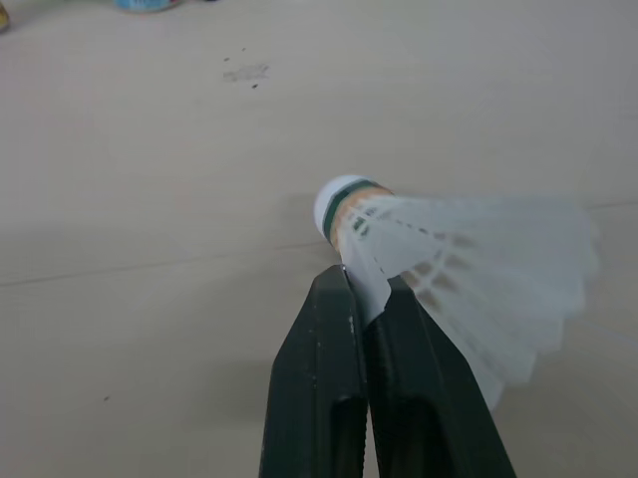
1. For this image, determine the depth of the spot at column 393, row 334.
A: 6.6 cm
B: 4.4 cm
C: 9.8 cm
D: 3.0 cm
A: 6.6 cm
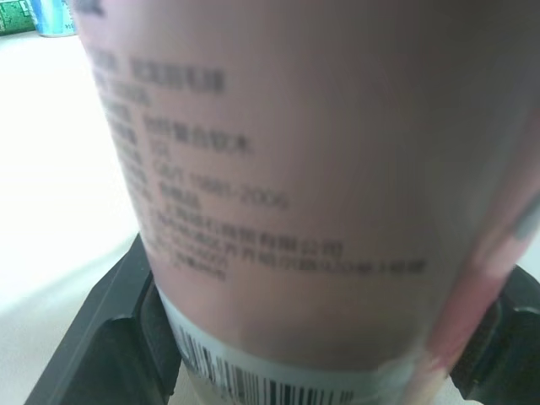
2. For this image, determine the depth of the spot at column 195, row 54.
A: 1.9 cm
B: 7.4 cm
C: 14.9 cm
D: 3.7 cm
D: 3.7 cm
